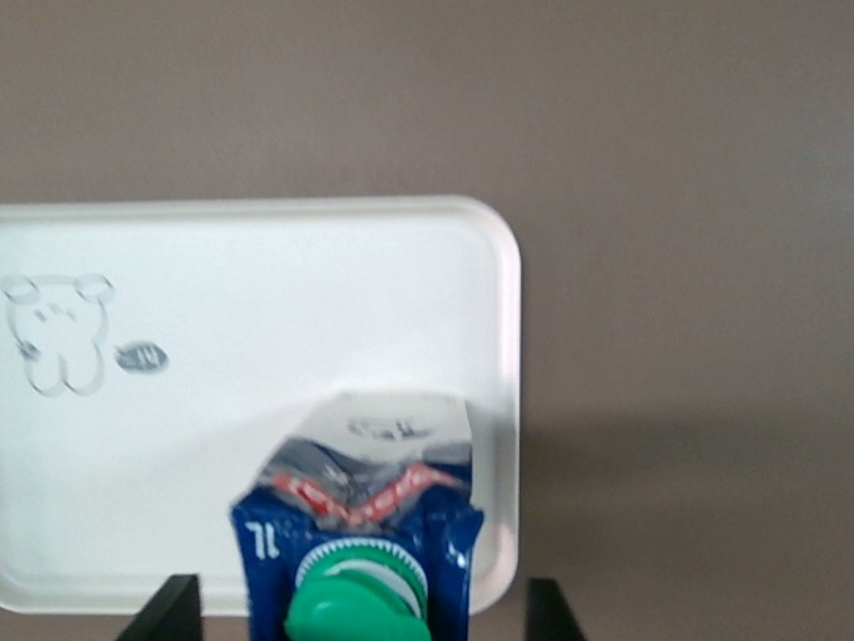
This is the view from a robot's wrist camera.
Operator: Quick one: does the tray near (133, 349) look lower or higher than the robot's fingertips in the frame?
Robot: higher
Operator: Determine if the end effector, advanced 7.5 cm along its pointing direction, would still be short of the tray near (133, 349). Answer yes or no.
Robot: yes
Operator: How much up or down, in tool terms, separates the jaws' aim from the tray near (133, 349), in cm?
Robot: 5 up
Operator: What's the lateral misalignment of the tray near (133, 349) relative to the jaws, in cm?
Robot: 14 left
